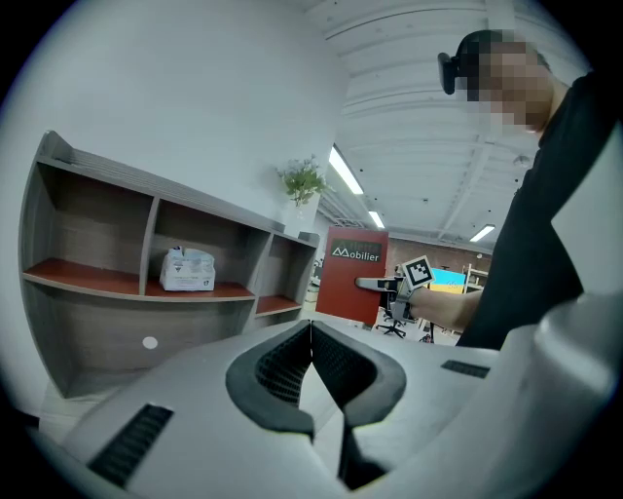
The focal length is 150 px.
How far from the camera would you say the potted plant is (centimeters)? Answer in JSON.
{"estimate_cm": 54.3}

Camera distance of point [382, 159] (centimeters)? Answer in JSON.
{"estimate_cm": 193.6}

